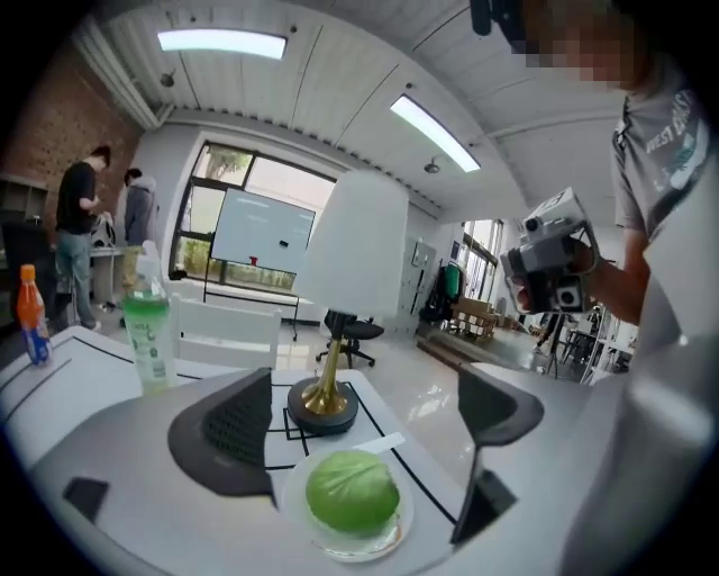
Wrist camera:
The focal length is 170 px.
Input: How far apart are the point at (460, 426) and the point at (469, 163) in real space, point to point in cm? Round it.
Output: 274 cm
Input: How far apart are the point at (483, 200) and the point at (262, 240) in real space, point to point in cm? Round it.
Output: 371 cm
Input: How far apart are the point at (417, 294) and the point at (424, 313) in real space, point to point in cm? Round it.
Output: 45 cm
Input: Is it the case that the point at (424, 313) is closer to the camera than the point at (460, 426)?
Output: No
